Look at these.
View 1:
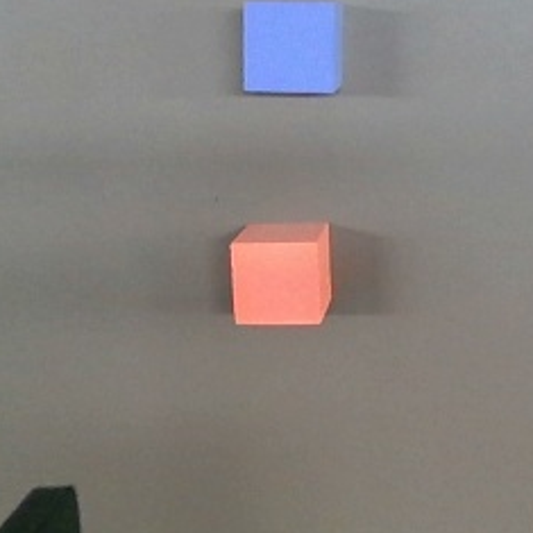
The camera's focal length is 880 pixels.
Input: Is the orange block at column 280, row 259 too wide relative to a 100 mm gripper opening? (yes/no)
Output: no
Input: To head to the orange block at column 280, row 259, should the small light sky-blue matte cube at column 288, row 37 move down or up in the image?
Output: down
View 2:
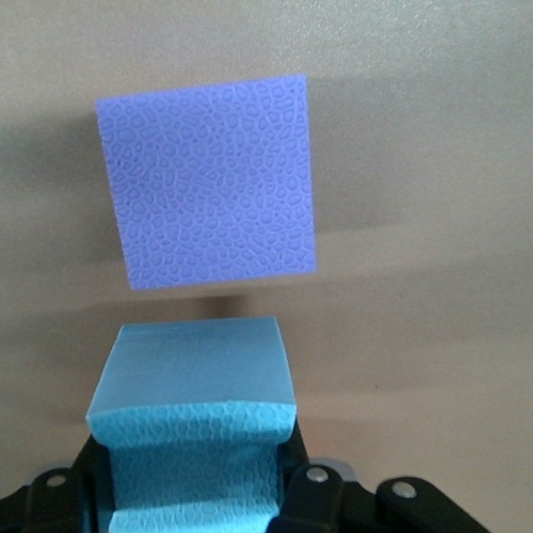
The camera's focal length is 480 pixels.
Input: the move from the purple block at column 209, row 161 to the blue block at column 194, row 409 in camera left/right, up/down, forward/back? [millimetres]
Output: left: 4 mm, down: 71 mm, back: 6 mm
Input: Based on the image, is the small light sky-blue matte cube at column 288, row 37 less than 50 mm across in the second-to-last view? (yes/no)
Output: no
